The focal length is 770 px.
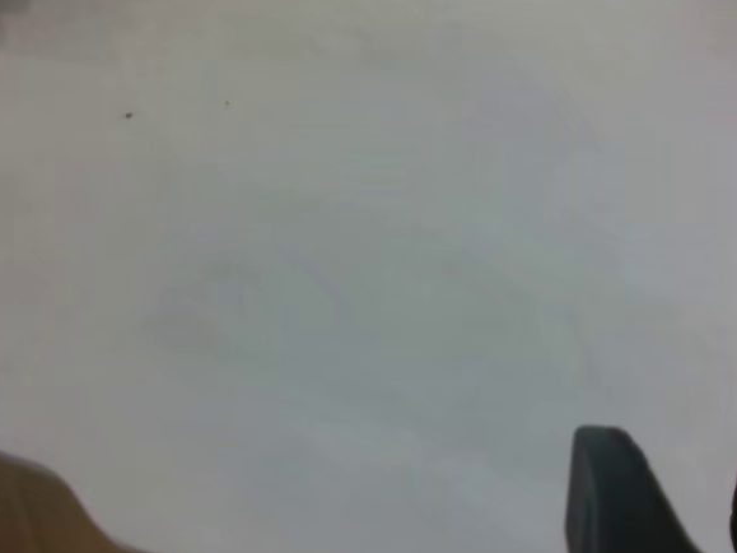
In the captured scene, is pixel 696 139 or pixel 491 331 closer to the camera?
pixel 491 331

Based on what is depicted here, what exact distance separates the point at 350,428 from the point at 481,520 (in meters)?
0.088

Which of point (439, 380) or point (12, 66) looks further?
point (12, 66)

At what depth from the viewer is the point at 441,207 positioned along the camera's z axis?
53.2cm

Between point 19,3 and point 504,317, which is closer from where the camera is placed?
point 504,317

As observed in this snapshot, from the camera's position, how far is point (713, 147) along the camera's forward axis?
1.893 ft

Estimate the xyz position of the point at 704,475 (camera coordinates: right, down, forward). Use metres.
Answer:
(0.192, 0.114, 0.444)

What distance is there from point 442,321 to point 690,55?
0.328 m

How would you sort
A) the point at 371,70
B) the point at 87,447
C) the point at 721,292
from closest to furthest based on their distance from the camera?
the point at 87,447 → the point at 721,292 → the point at 371,70

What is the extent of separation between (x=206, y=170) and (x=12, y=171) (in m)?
0.126

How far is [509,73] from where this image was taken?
604 millimetres

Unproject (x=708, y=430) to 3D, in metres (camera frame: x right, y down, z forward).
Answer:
(0.201, 0.091, 0.459)

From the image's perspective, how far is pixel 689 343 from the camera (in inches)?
19.24

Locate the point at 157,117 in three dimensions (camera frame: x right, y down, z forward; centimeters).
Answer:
(-14.9, -11.2, 55.3)

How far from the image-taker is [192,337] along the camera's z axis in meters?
0.466

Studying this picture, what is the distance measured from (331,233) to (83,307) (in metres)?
0.161

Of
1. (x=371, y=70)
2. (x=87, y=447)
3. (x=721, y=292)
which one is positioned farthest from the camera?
(x=371, y=70)

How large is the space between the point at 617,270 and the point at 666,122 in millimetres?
145

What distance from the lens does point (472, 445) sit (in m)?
0.444

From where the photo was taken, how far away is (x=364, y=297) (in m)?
0.490

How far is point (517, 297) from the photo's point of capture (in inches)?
19.60

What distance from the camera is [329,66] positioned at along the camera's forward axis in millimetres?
592

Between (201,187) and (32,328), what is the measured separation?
0.140m
